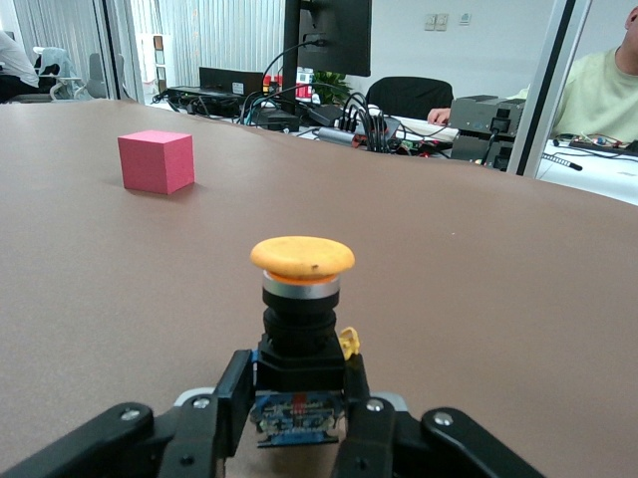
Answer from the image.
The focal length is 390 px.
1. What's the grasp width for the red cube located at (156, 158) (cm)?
I'd put it at 7.8 cm.
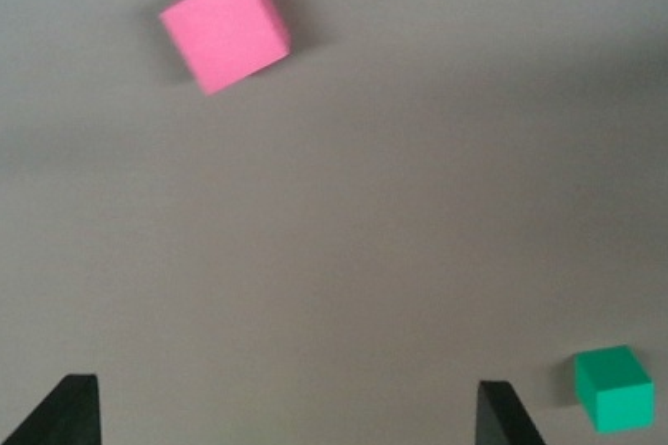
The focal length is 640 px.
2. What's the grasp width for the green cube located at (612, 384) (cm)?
I'd put it at 6.4 cm.
